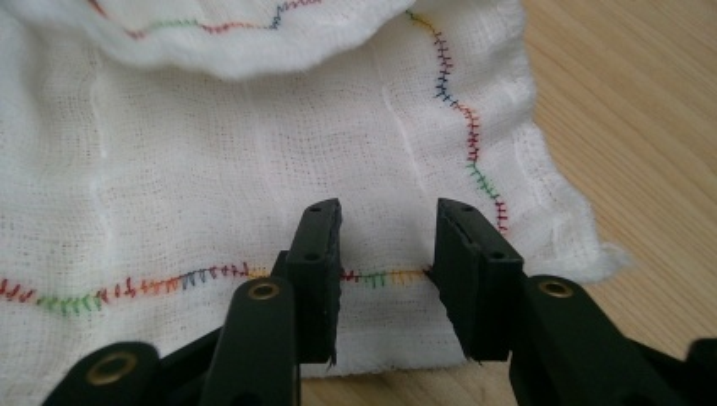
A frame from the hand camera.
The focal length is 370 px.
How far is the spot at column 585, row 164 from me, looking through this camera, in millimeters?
141 mm
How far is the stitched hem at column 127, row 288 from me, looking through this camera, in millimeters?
85 mm
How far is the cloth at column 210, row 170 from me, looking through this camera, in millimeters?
98 mm
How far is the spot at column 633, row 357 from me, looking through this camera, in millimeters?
52 mm
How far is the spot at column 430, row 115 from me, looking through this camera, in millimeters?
117 mm
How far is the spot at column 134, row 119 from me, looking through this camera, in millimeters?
100 mm
